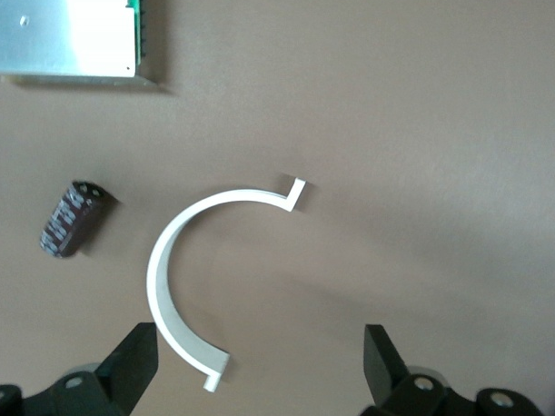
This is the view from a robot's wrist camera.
The dark brown capacitor near (71,218) lies at roughly 0.282 m from the camera.
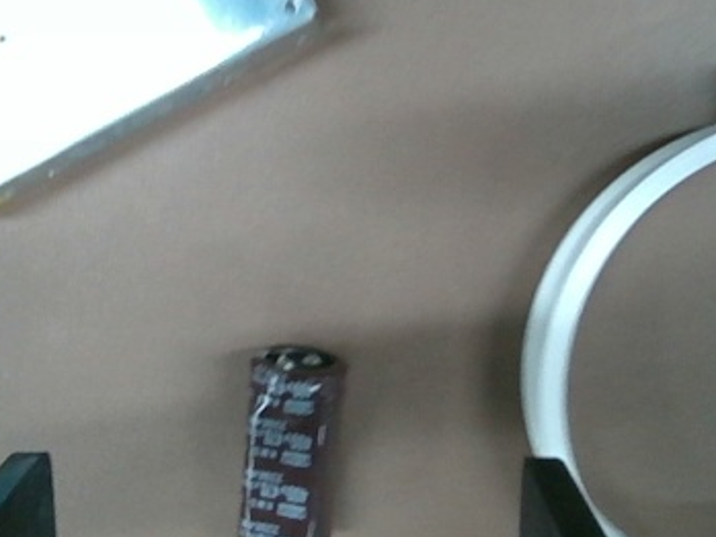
The point at (528,251) lies at roughly 0.255 m from the camera.
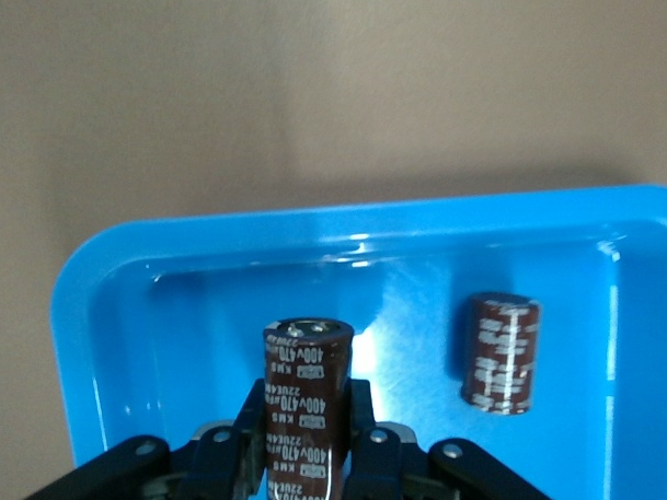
The point at (613,190) lies at roughly 0.160 m from the camera.
